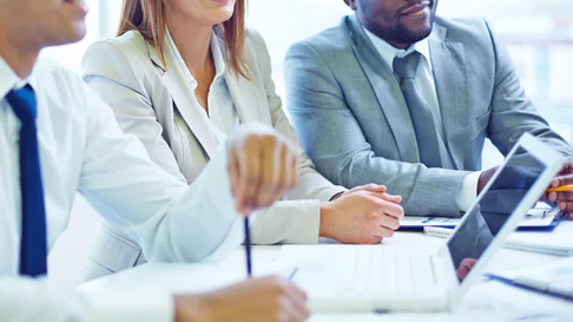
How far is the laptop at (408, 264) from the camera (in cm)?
204.3
